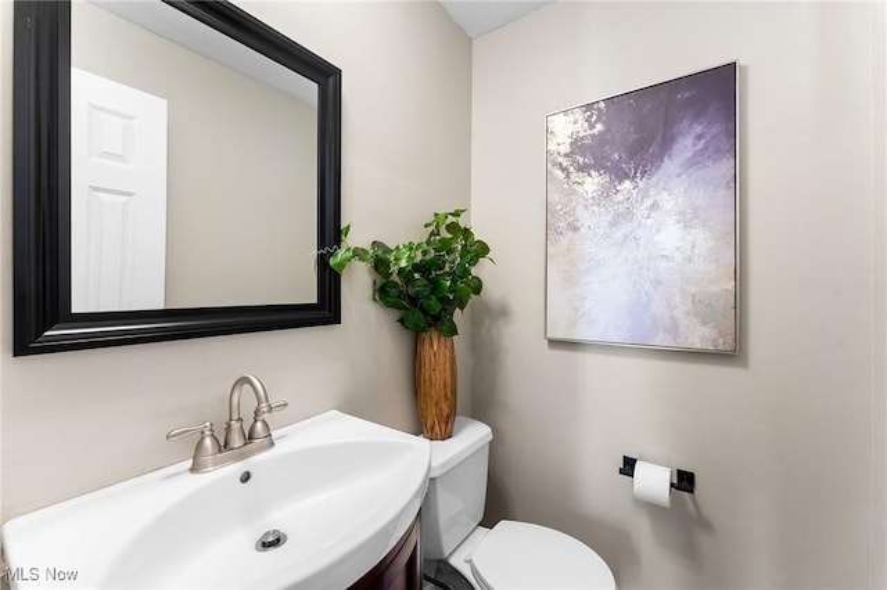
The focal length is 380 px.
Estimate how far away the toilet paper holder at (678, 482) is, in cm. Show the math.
Edges: (620, 465), (695, 484)
True size ≈ 24.4 cm
Size in pixels = √((695 - 620)² + (484 - 465)²) = 77 px
Distance from the camera = focal length · true size / size in pixels = 380 · 24.4 / 77 = 120.4 cm
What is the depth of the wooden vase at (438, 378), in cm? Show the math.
Edges: (435, 330), (435, 440)
True size ≈ 37.0 cm
Size in pixels = 440 - 330 = 110 px
Distance from the camera = focal length · true size / size in pixels = 380 · 37.0 / 110 = 127.8 cm
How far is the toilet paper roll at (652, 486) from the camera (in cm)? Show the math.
Edges: (637, 460), (669, 506)
True size ≈ 17.4 cm
Size in pixels = √((669 - 637)² + (506 - 460)²) = 56 px
Distance from the camera = focal length · true size / size in pixels = 380 · 17.4 / 56 = 118.1 cm
